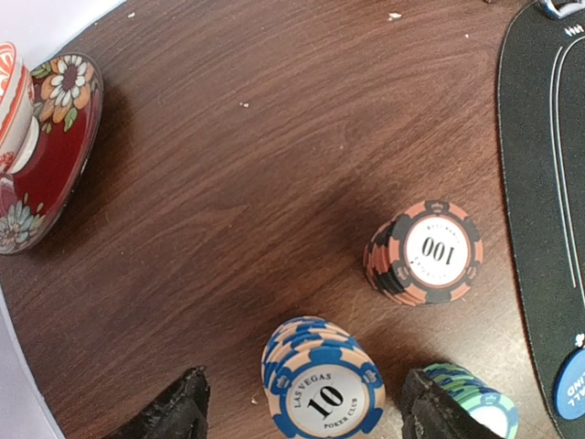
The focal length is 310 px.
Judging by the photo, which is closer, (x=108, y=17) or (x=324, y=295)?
(x=324, y=295)

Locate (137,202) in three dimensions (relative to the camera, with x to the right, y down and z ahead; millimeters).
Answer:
(-95, -15, 162)

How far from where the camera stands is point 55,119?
16.9 cm

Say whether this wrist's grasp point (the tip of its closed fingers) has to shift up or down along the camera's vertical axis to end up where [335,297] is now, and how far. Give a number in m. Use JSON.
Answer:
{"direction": "up", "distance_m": 0.019}

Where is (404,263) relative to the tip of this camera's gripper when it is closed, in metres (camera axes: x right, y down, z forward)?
(0.037, -0.040, 0.016)

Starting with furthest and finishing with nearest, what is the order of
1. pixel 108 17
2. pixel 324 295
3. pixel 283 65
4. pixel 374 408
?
pixel 108 17
pixel 283 65
pixel 324 295
pixel 374 408

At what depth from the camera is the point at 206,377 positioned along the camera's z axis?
0.144 m

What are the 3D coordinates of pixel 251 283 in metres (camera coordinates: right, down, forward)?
(-0.024, 0.027, 0.151)

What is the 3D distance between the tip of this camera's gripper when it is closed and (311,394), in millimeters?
4

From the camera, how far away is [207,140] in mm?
166

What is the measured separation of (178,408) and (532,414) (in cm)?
19.6

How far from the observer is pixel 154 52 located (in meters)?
0.182

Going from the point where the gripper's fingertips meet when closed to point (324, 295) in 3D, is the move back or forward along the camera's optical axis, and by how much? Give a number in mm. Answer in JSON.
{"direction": "forward", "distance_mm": 55}

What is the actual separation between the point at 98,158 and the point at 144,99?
50 mm

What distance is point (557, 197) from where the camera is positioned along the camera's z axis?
0.147 metres

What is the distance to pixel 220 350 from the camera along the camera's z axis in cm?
14.6

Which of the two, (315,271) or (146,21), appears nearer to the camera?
(315,271)

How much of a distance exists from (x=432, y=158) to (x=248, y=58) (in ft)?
0.422

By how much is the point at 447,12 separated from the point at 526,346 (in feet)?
0.777

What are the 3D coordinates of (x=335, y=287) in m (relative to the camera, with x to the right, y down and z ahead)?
(0.017, 0.029, 0.149)

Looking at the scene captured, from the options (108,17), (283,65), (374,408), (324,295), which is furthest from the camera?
(108,17)

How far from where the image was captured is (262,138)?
6.46 inches

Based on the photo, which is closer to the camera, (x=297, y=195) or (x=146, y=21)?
(x=297, y=195)

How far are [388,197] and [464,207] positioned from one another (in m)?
0.045

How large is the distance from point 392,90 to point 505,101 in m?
0.079

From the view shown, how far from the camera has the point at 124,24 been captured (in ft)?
0.628

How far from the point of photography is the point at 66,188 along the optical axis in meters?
0.146
